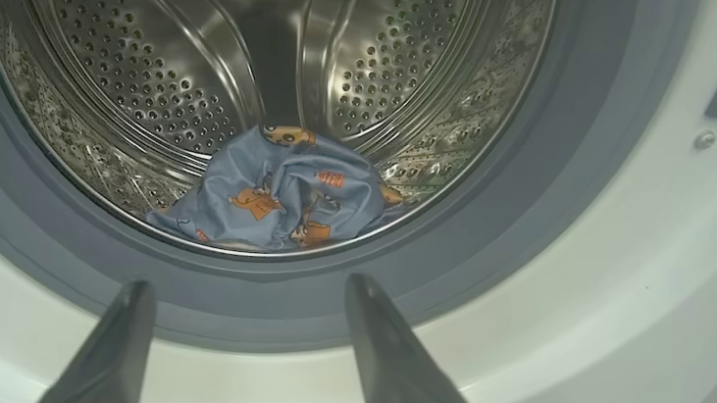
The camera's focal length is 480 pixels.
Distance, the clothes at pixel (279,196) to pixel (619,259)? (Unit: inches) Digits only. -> 8.0
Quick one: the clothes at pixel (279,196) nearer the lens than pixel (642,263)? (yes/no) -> no
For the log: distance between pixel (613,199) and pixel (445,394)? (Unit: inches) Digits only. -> 8.2
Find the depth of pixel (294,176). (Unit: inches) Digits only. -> 13.1
